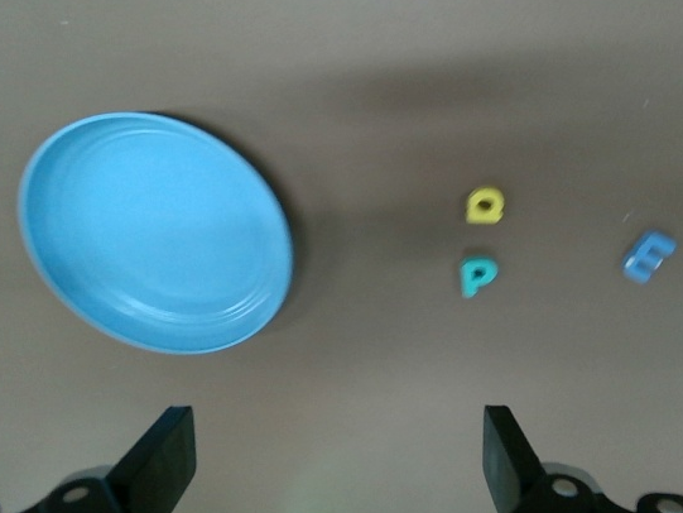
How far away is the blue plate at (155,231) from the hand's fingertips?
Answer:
0.267 metres
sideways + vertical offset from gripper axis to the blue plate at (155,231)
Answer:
left 0.155 metres, up 0.044 metres
